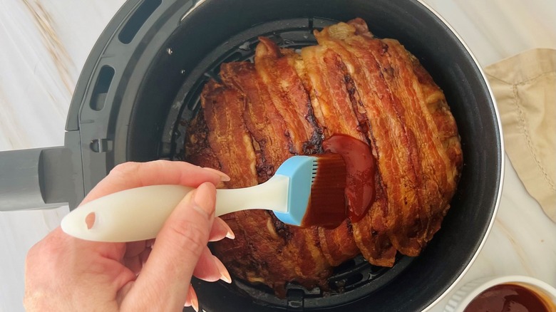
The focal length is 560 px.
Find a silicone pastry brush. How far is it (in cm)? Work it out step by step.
Position in the image: (277, 194)
Endpoints: (61, 222), (343, 186)
Size in the image = √((343 - 61)² + (222 - 186)²) = 284 px
Physical size ≈ 17.6 cm
Depth = focal length · physical size / size in the image = 560 · 17.6 / 284 = 34.7 cm
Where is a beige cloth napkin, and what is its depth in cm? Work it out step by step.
Position in the image: (529, 120)
Endpoints: (520, 54), (552, 219)
Size in the image = √((552 - 520)² + (219 - 54)²) = 168 px
Physical size ≈ 14.4 cm
Depth = focal length · physical size / size in the image = 560 · 14.4 / 168 = 48.0 cm
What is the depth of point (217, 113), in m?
0.426
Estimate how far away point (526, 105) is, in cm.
48.0
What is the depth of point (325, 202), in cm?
38.9
